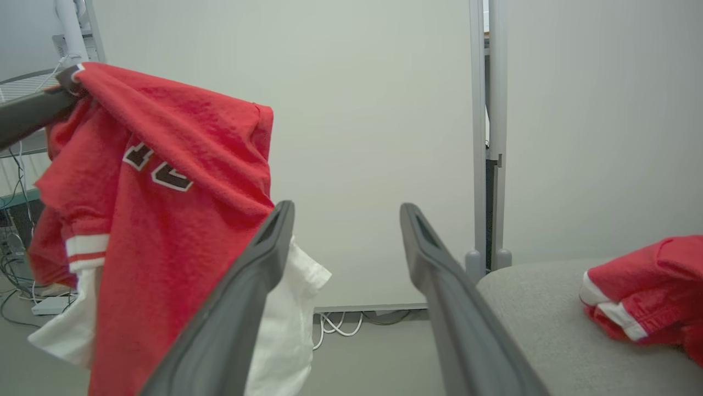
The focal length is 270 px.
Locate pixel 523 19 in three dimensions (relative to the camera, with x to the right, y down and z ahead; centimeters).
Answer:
(38.2, -38.6, 57.0)

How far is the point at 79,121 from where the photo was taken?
155 millimetres

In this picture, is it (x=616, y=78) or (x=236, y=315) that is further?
(x=616, y=78)

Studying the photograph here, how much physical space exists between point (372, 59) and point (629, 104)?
0.60 metres

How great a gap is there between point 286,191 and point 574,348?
66.1cm

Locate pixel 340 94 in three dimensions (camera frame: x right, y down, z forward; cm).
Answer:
(-2.1, -25.1, 66.8)

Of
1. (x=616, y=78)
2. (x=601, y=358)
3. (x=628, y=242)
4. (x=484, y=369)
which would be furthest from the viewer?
(x=628, y=242)

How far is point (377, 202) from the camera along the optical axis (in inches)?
28.96

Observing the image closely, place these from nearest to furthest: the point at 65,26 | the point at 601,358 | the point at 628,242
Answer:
the point at 601,358, the point at 628,242, the point at 65,26

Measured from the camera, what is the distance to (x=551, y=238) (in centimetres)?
70.8

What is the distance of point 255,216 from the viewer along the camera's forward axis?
18.1 cm

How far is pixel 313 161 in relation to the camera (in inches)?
28.51

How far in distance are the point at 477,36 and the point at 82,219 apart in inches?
28.78

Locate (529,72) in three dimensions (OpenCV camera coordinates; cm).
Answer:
(41.2, -28.1, 60.1)

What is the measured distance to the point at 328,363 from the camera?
0.74 metres

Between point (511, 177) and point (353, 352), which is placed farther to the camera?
point (353, 352)

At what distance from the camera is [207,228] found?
6.81 inches

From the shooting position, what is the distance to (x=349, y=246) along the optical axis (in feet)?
2.57

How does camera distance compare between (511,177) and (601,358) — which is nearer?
(601,358)

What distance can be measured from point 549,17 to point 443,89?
262 mm

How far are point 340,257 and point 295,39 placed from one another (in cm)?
58.9

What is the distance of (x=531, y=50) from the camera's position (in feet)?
1.93

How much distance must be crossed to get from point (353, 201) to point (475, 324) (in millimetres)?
682
